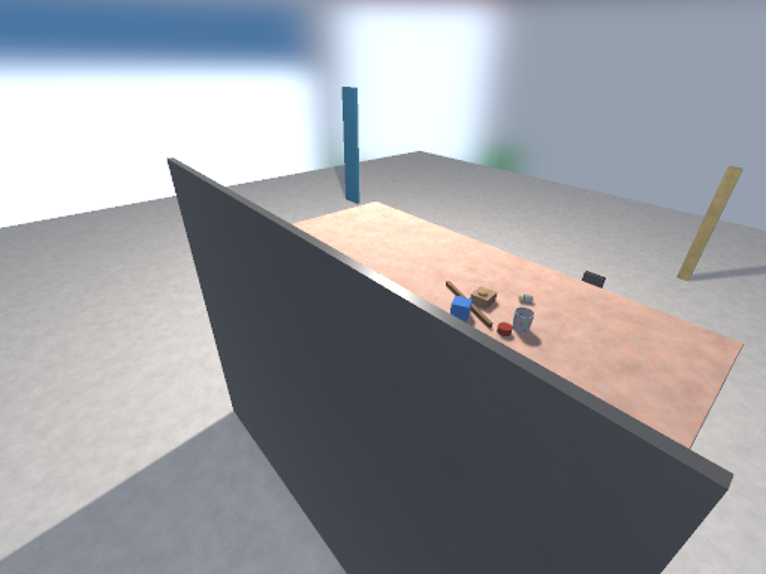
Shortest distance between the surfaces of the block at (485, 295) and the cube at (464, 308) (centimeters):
4.8 cm
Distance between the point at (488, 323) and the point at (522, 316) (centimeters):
9.7 cm
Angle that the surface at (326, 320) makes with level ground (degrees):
90°
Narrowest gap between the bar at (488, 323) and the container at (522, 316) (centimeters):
5.3 cm
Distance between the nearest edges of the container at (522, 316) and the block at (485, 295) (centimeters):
9.1 cm
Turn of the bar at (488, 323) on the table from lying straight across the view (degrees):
70°
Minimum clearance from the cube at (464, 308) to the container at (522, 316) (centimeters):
11.3 cm
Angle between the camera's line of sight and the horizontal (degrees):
31°
